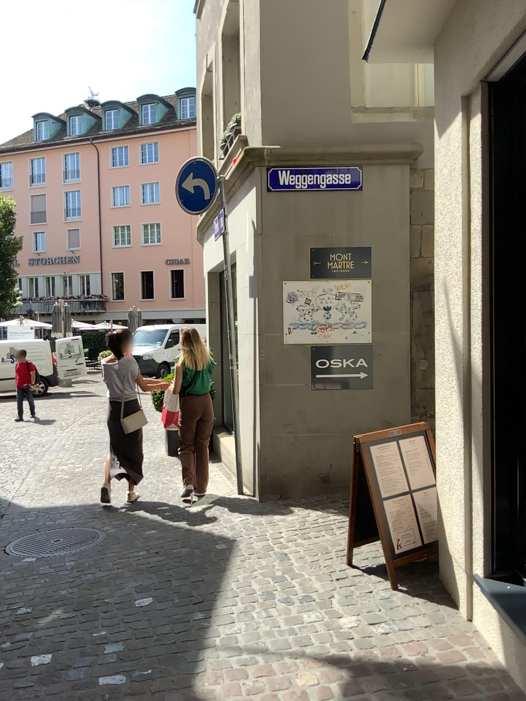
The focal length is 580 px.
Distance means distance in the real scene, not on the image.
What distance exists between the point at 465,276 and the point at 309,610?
1.85 meters

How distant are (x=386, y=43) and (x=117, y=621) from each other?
136 inches

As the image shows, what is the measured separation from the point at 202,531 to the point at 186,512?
0.57 metres

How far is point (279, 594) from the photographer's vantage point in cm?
318

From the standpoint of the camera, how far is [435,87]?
309cm

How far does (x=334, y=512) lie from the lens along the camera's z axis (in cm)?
482

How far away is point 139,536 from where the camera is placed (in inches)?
170

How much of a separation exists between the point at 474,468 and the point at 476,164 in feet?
4.60

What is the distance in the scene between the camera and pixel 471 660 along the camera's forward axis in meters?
2.48

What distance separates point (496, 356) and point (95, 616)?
95.0 inches

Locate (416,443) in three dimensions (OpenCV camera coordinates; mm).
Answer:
(916, 573, 3500)

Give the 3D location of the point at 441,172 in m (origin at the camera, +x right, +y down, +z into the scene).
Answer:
(0.92, -0.91, 3.02)

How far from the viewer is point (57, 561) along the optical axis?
12.8 ft

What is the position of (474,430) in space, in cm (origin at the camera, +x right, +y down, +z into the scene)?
(97, 38, 270)

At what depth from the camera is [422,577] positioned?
10.7 feet

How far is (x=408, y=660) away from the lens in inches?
98.9

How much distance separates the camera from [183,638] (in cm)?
279
